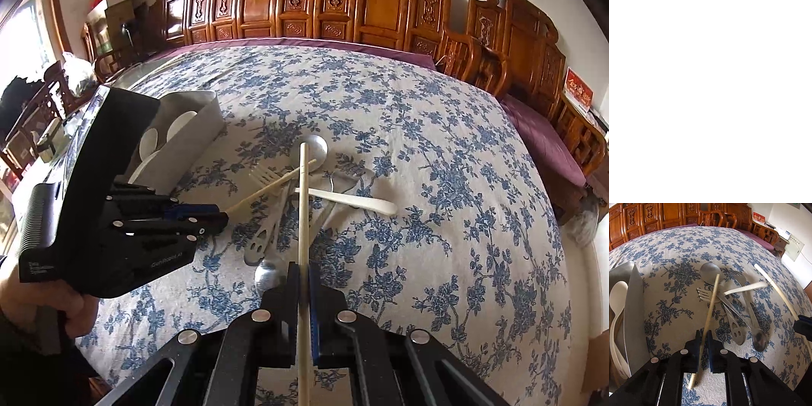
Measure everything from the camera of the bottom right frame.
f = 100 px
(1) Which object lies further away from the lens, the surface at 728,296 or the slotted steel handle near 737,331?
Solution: I'd go with the surface at 728,296.
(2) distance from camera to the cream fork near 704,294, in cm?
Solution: That's 16.5 centimeters.
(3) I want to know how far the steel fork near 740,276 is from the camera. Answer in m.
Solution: Its depth is about 0.201 meters.
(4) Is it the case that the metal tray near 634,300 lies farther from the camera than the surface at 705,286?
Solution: no
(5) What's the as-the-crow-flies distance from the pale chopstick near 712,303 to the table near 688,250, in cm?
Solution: Straight line: 19.9 centimeters.
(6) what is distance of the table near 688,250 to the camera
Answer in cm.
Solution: It's roughly 24.8 centimeters from the lens.
